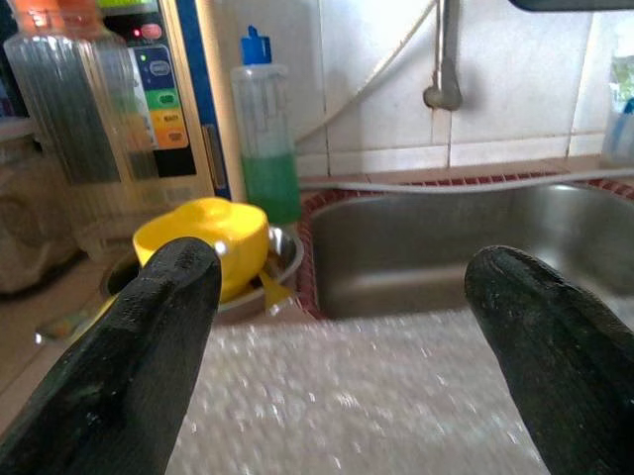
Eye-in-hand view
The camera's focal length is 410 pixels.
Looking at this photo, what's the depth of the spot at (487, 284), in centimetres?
around 9.0 centimetres

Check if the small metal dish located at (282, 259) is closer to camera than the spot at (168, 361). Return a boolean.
false

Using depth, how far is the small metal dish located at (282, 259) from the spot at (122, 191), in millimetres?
around 188 millimetres

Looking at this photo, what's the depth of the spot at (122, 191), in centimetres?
around 40.8 centimetres

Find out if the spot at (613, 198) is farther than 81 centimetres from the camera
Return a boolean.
false

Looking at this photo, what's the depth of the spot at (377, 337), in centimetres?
around 24.3 centimetres

